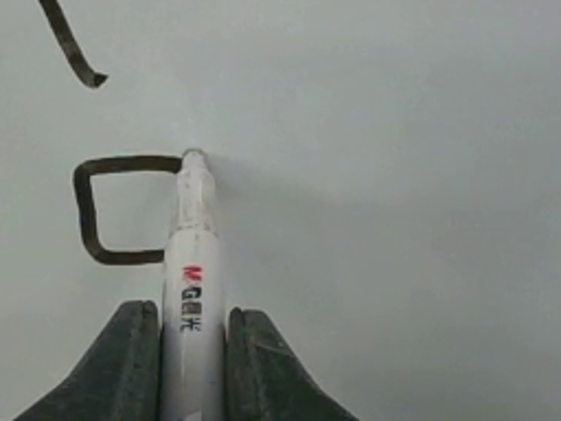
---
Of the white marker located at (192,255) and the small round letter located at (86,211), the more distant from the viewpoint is the small round letter.
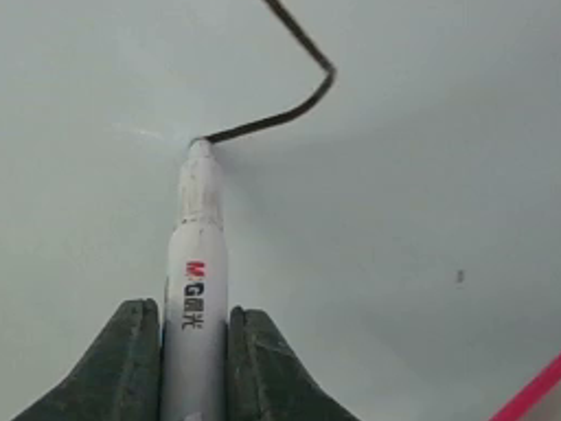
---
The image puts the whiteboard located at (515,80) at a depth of 18.1 centimeters.
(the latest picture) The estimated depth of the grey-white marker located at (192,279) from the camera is 13.8 centimeters.
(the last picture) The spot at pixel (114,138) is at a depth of 16.7 centimeters.
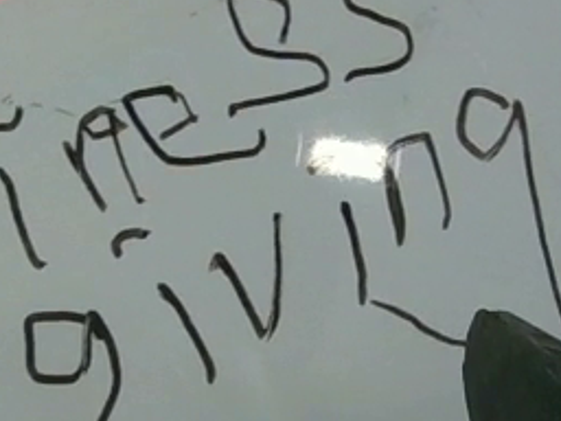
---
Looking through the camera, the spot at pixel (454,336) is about 34.0 centimeters away.
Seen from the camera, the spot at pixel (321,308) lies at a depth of 33.3 centimeters.
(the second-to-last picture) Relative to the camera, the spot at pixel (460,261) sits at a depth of 20.4 centimeters.
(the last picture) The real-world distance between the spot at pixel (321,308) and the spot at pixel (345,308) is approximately 0.8 centimeters.
